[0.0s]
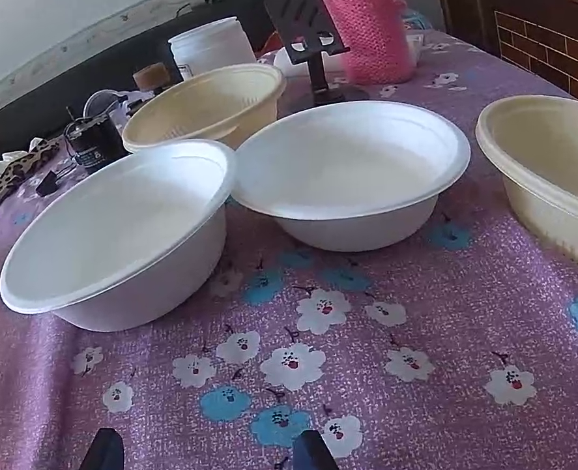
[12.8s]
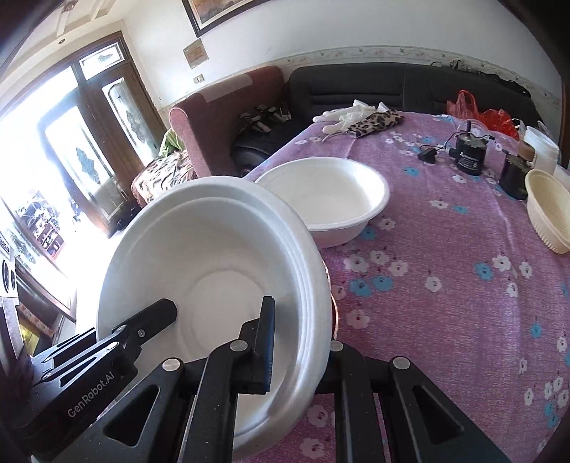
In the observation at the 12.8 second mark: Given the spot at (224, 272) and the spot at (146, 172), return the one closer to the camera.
spot at (224, 272)
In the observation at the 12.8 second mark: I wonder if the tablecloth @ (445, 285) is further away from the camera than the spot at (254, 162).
No.
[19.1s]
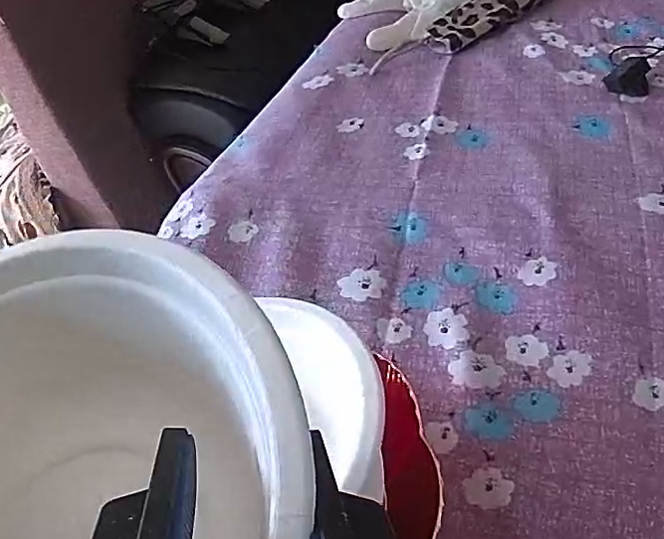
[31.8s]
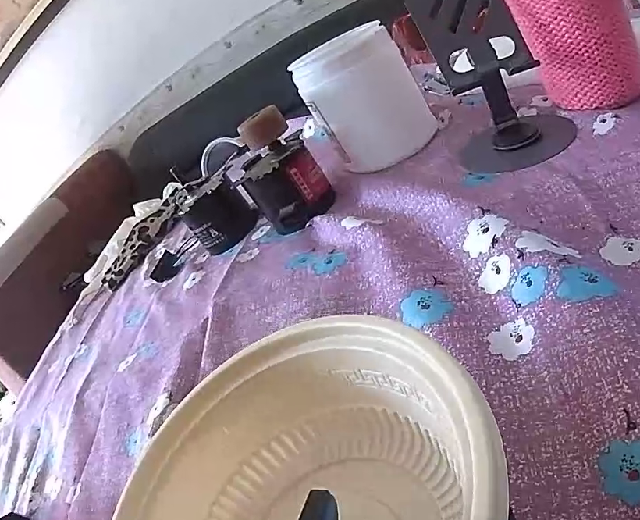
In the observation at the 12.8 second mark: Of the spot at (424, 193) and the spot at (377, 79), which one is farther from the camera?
spot at (377, 79)
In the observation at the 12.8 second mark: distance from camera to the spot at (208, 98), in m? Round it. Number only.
1.00
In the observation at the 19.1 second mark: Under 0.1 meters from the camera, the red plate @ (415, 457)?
No.
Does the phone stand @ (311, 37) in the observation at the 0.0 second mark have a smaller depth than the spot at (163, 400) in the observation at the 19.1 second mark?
No.
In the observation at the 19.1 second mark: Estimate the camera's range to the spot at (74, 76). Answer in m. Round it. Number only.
1.22
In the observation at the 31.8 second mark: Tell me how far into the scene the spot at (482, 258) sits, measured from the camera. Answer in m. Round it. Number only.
0.21
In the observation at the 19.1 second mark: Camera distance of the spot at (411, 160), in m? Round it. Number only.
0.40
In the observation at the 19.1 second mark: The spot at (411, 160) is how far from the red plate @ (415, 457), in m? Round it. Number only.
0.24
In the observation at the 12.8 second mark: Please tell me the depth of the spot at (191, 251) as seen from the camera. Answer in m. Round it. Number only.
0.15
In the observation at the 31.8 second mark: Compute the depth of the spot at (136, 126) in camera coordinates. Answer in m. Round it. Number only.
1.88
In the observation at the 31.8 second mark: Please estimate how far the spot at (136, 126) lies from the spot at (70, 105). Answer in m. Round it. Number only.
0.37
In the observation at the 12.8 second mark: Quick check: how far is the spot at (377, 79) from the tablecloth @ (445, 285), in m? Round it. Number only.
1.40
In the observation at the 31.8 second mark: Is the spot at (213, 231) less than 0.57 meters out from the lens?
Yes.
